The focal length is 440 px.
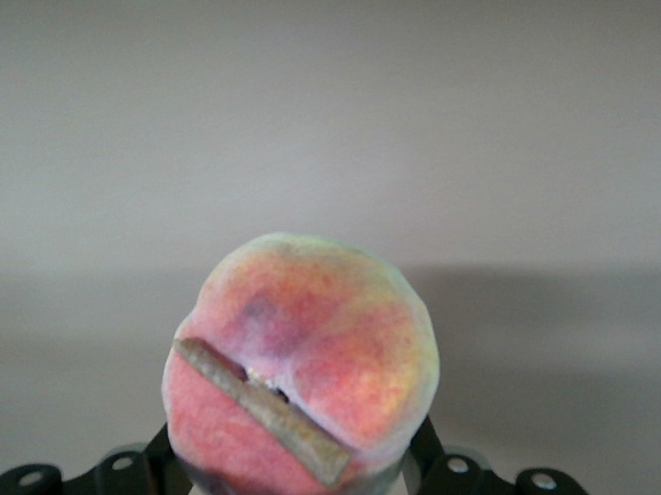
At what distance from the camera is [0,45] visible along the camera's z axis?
0.317 metres

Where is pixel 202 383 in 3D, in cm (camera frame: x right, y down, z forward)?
(-3.3, 3.5, 11.3)

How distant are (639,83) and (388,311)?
229 millimetres

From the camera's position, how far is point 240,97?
28.4 cm

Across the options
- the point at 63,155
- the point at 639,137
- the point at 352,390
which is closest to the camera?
the point at 352,390

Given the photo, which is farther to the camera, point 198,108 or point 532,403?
point 198,108

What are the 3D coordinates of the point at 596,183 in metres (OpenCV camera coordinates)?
(0.148, -0.036, 0.242)

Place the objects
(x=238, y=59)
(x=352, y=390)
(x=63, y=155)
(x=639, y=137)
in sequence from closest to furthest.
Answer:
(x=352, y=390) → (x=639, y=137) → (x=238, y=59) → (x=63, y=155)

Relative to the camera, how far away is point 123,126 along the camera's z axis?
300 millimetres

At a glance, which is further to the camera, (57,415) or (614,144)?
(57,415)

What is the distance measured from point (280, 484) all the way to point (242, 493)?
0.035 ft

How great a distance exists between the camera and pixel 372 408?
9.9cm

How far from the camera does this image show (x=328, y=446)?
100 millimetres

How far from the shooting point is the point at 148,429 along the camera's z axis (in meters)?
0.302

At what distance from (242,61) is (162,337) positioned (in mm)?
189

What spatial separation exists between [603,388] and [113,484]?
9.81 inches

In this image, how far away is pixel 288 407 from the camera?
0.105m

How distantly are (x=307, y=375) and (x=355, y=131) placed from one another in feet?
0.643

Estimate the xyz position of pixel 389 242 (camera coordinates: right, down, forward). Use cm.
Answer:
(3.6, -0.3, 26.6)

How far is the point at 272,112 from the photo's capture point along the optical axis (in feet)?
0.918

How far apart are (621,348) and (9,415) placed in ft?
1.361

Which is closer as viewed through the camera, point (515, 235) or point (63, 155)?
point (515, 235)

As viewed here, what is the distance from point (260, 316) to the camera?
0.359ft
